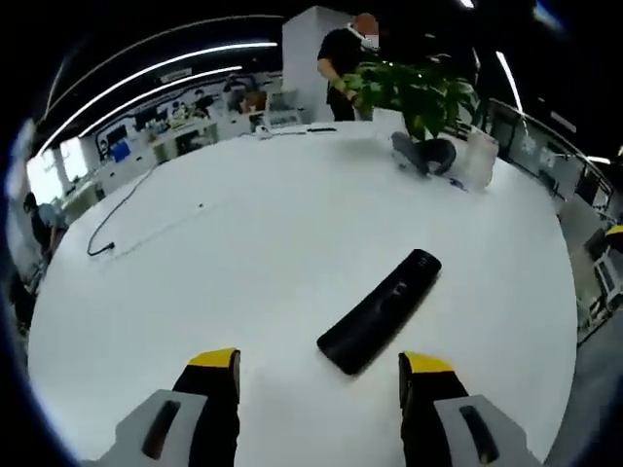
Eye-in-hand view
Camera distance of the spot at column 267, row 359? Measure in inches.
About 5.6 inches from the camera.
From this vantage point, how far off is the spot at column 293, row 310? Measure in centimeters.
Looks like 17.7 centimeters.
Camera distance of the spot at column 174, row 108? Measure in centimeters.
Estimated at 216.2 centimeters.
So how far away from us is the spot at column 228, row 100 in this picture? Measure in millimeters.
I'd say 2212 millimeters.
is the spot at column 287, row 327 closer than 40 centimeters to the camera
yep
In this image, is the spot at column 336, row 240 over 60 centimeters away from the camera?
nope
